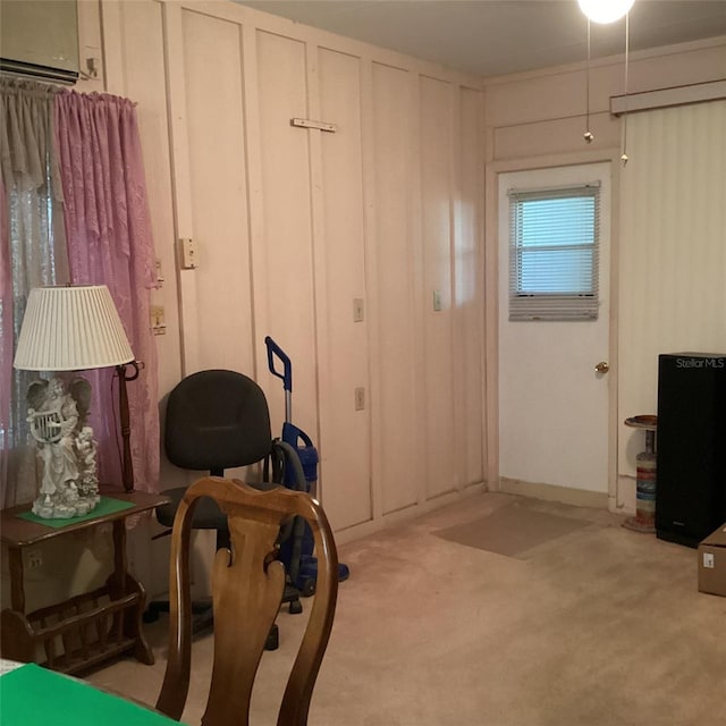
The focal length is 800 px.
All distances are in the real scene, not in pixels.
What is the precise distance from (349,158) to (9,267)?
6.61 feet

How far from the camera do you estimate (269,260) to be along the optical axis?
12.7 feet

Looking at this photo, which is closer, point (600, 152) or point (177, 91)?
point (177, 91)

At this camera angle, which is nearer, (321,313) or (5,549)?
(5,549)

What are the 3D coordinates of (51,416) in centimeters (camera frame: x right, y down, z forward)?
(-107, 19, 274)

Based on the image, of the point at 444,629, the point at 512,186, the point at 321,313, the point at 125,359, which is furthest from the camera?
the point at 512,186

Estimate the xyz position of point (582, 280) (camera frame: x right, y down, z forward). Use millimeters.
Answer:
(1346, -504, 4898)

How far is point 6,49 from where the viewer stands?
2773mm

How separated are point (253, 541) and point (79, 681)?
0.39 metres

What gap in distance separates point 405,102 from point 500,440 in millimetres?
2270

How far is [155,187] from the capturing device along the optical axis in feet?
11.1

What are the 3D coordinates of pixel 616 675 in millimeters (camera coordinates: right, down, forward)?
(920, 1134, 2898)

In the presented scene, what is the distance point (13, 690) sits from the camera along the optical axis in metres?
1.38

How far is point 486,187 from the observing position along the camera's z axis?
17.0 ft

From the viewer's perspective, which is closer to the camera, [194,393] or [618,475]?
[194,393]

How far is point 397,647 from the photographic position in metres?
3.16

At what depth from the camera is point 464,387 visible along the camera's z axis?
203 inches

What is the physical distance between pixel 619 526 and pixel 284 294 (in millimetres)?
2338

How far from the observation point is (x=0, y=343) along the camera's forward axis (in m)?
2.77

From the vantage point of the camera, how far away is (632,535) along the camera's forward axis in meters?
4.40

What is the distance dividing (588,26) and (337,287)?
1.84 meters

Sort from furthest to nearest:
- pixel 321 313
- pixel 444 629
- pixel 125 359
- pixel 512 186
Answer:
pixel 512 186
pixel 321 313
pixel 444 629
pixel 125 359

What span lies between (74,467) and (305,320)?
1.60 m
